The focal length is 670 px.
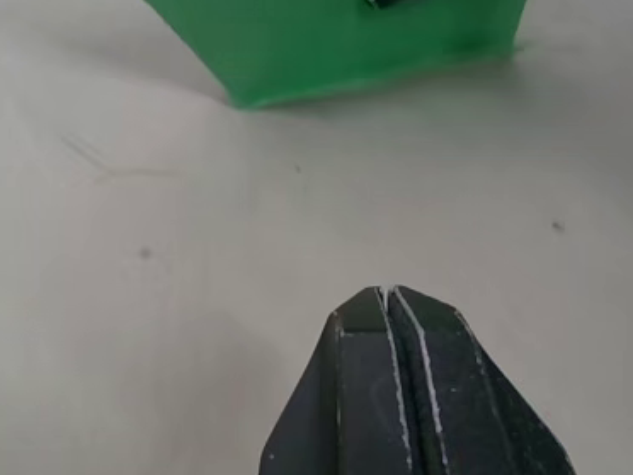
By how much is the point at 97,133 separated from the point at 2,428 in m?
0.077

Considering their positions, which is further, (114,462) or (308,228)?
(308,228)

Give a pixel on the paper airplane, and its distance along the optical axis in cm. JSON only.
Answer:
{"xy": [302, 4], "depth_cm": 17.3}

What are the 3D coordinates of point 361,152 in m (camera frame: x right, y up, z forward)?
(0.012, 0.023, 0.185)

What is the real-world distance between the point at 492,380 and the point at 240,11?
123mm

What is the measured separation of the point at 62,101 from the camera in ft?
0.552

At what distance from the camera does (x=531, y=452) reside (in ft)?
0.205

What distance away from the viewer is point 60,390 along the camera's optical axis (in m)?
0.122

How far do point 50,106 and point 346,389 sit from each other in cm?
13.0

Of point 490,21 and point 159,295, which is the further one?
point 490,21

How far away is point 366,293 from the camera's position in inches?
3.51

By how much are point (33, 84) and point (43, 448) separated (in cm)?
9.5

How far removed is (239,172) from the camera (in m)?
0.169

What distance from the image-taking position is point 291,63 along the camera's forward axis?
0.183m

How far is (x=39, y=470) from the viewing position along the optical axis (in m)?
0.113

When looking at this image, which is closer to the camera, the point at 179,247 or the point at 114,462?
the point at 114,462

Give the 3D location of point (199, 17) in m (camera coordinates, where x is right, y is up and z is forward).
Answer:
(-0.027, 0.051, 0.159)

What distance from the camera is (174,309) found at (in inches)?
5.48
